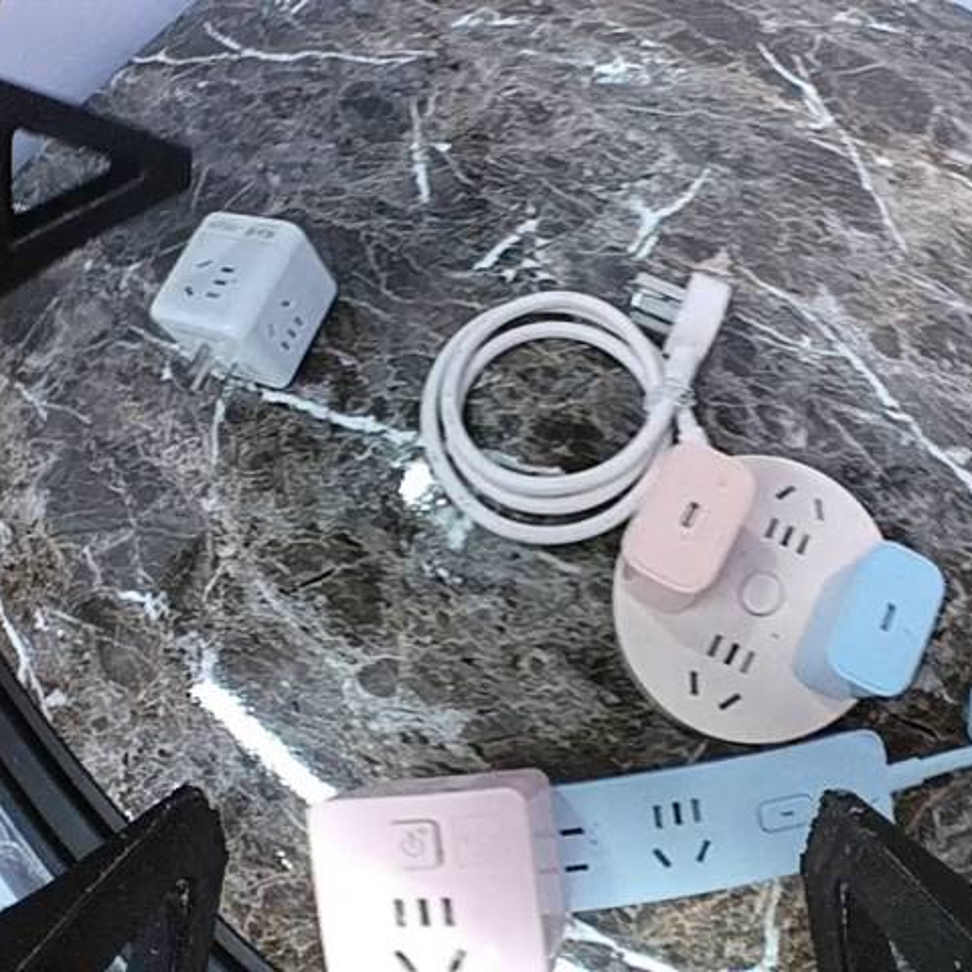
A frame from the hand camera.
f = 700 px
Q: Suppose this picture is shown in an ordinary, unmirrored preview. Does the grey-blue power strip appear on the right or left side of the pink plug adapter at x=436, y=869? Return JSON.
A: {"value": "right"}
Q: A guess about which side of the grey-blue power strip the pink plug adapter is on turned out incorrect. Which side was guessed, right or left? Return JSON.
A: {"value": "right"}
